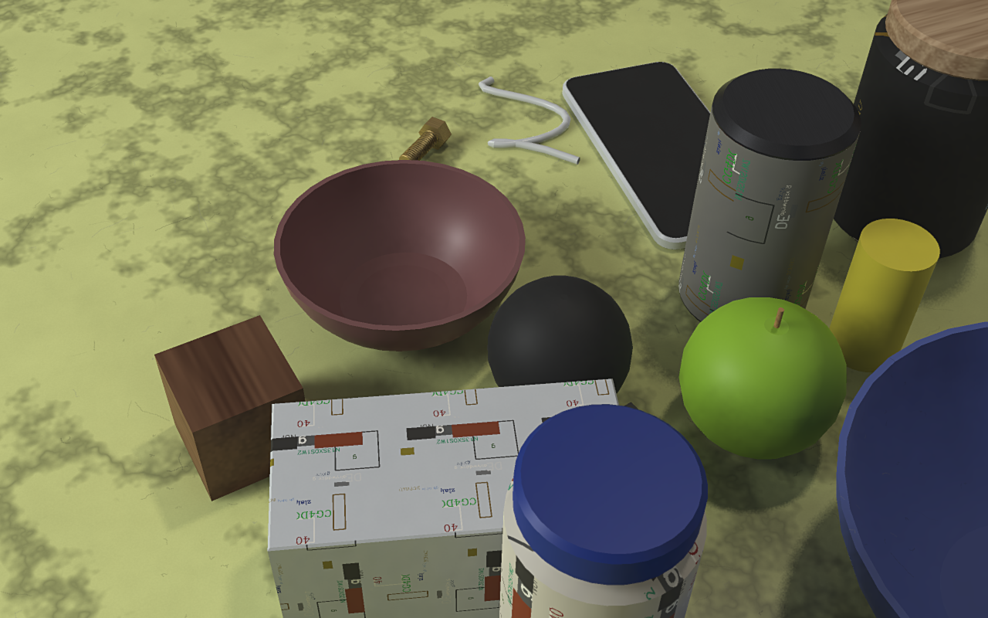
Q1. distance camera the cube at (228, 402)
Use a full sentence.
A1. The cube at (228, 402) lies at roughly 47.8 cm from the camera.

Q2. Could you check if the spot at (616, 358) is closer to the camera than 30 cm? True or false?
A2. false

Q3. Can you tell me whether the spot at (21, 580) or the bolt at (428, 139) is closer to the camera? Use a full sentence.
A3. Weighing the spot at (21, 580) against the bolt at (428, 139) for camera distance, the nearer is the spot at (21, 580).

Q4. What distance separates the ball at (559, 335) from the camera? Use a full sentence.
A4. The range from the camera to the ball at (559, 335) is 49.1 cm.

